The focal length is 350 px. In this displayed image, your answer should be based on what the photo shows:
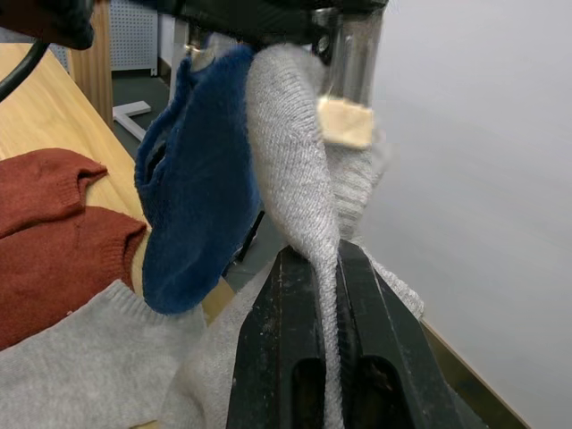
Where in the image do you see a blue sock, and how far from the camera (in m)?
(200, 215), 0.173 m

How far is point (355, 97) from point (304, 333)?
0.07m

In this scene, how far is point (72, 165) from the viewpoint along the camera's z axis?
0.32 meters

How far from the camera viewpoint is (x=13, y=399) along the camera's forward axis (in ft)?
0.60

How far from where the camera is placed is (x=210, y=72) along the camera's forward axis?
0.399 ft

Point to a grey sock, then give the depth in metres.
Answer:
[299, 178], 0.078 metres

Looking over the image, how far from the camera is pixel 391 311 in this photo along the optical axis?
0.07 m

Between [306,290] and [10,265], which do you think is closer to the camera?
[306,290]

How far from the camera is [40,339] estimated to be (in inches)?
8.13

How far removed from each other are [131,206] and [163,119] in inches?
6.96

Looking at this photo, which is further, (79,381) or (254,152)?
(79,381)

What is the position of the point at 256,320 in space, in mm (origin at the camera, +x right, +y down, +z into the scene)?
(-6, 20, 66)

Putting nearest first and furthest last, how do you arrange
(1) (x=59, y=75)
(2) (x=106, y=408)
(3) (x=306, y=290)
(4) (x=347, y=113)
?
(3) (x=306, y=290), (4) (x=347, y=113), (2) (x=106, y=408), (1) (x=59, y=75)

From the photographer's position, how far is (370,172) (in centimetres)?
9.9

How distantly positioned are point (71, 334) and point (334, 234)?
0.686ft

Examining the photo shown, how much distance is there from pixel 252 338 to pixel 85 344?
199 millimetres

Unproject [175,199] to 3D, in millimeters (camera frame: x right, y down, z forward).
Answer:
(-54, -6, 167)

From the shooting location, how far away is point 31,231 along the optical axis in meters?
0.26

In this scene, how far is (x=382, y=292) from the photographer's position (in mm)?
70
